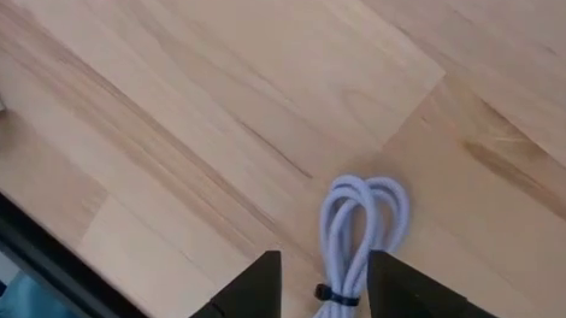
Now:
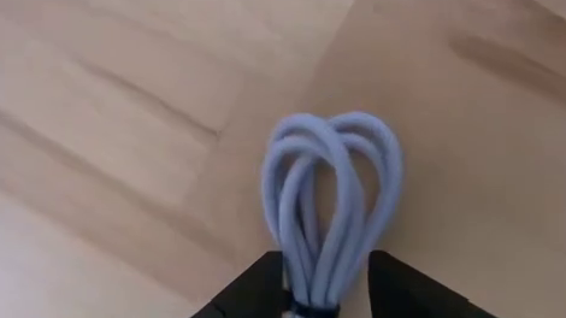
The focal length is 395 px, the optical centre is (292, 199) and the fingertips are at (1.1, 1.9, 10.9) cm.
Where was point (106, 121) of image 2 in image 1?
[241, 155]
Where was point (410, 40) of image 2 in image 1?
[442, 142]
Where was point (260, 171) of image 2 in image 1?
[322, 206]
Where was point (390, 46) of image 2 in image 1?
[430, 143]
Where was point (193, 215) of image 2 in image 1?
[285, 224]
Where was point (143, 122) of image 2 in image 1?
[265, 161]
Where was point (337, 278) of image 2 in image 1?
[361, 279]
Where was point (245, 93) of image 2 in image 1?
[333, 155]
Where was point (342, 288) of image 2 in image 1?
[363, 285]
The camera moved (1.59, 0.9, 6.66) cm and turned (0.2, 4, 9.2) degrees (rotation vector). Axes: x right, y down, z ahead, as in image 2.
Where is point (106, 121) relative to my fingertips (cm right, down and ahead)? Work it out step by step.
In image 1: (241, 155)
Lens distortion: small
Without the rotation = (241, 155) rotated by (-0.2, -4, -9.2) degrees = (206, 167)
Parallax in x = 206 - 106 = 100 px
Pixels from centre = 206 - 292 = -86 px
Depth = (focal length * move right - pixels from centre * move ahead) / parallax = (395 * 1.59 - (-86) * 6.66) / 100 = (628.05 - (-572.76)) / 100 = 1200.81 / 100 = 12.0 cm
Right of the camera = (x - centre x) * depth / focal length = (106 - 292) * 12.0 / 395 = -5.7 cm
Down from the camera = (y - centre y) * depth / focal length = (121 - 199) * 12.0 / 395 = -2.4 cm
Offset = (right, down, depth) - fingertips = (-5.7, -2.4, 12.0) - (1.1, 1.9, 10.9) = (-6.8, -4.3, 1.1) cm
Would closing now pinch that exact spot? no
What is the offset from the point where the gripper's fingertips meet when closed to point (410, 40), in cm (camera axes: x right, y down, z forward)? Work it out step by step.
In image 1: (442, 142)
Lens distortion: small
Without the rotation = (442, 142) rotated by (-0.2, -4, -9.2) degrees = (401, 124)
Parallax in y = 124 - 40 = 84 px
Pixels from centre = 124 - 199 = -75 px
Depth = (focal length * move down - pixels from centre * move ahead) / parallax = (395 * 0.9 - (-75) * 6.66) / 84 = (355.5 - (-499.5)) / 84 = 855 / 84 = 10.2 cm
Right of the camera = (x - centre x) * depth / focal length = (410 - 292) * 10.2 / 395 = 3.0 cm
Down from the camera = (y - centre y) * depth / focal length = (40 - 199) * 10.2 / 395 = -4.1 cm
Offset = (right, down, depth) - fingertips = (3.0, -4.1, 10.2) - (1.1, 1.9, 10.9) = (1.9, -6.0, -0.7) cm
Would closing now pinch that exact spot? no
